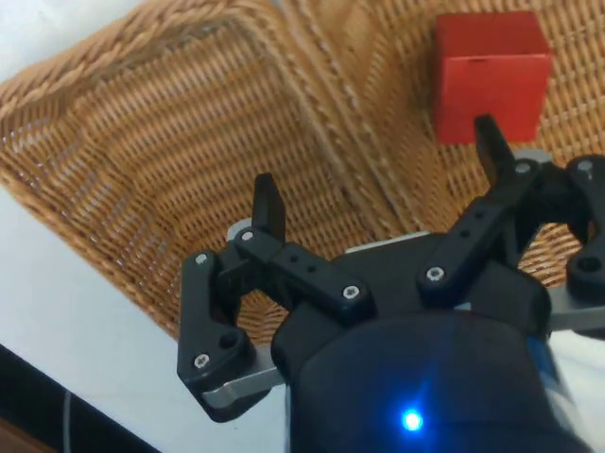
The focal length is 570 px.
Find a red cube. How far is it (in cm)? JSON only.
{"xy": [490, 73], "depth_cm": 27.6}
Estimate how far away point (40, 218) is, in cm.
35.7
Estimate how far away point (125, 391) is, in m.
0.627
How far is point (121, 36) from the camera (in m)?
0.274
